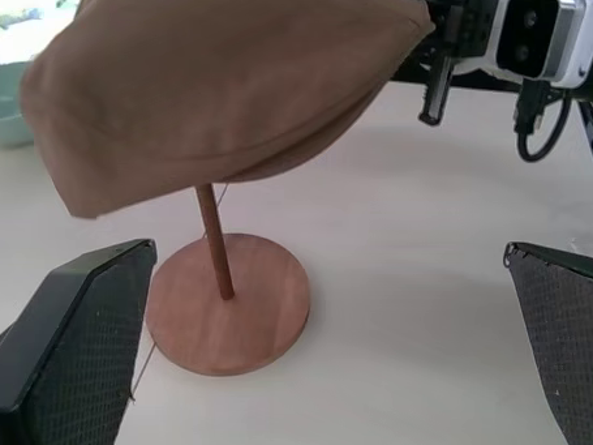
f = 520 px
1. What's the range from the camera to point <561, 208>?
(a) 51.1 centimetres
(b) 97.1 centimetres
(a)
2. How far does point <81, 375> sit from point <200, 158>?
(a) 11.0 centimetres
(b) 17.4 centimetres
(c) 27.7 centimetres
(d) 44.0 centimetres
(b)
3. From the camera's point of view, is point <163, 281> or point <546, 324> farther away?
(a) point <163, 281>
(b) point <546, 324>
(a)
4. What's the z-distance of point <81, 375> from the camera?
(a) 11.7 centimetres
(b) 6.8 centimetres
(b)
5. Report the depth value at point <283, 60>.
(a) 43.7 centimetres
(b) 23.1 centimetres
(b)
